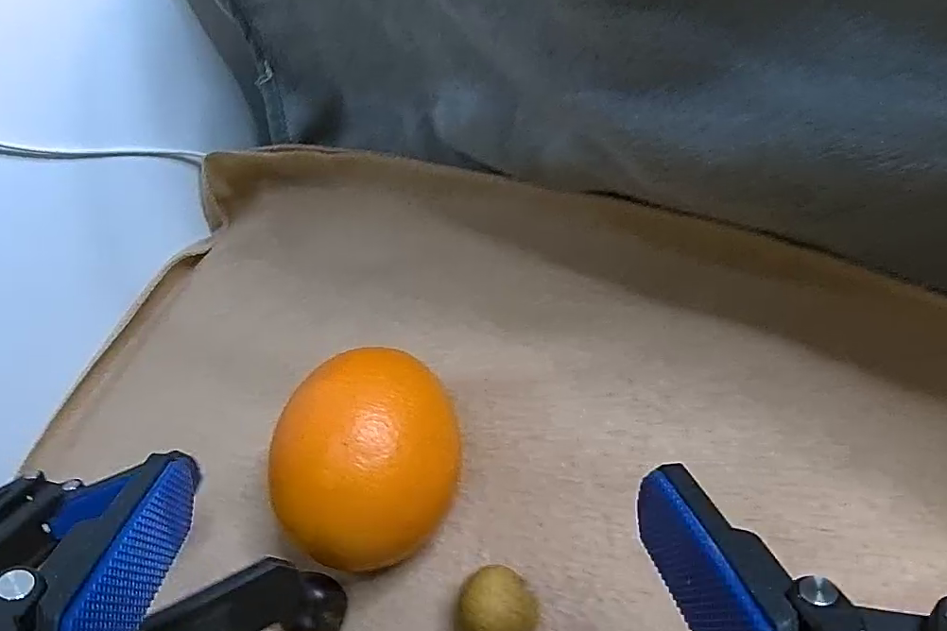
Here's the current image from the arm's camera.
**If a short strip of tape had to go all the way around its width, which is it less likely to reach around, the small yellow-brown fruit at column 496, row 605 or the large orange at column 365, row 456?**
the large orange

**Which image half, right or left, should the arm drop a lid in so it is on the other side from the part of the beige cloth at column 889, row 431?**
left

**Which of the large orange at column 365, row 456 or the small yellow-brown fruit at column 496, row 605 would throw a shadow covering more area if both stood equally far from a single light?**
the large orange

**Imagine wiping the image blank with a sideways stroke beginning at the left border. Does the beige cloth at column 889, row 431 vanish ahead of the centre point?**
no

